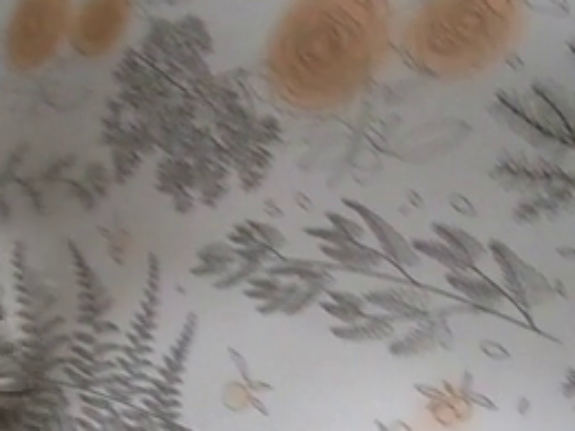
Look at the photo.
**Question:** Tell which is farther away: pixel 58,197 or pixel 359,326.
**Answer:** pixel 58,197

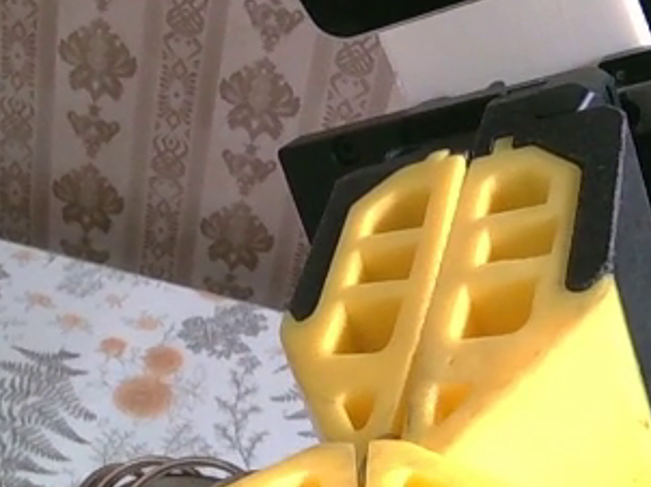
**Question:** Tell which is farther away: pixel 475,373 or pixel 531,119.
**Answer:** pixel 531,119

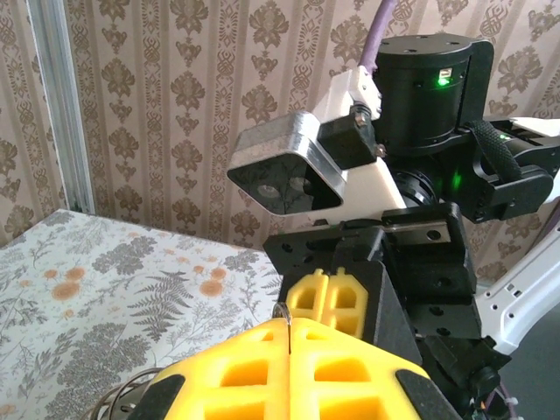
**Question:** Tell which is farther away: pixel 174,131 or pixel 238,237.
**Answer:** pixel 238,237

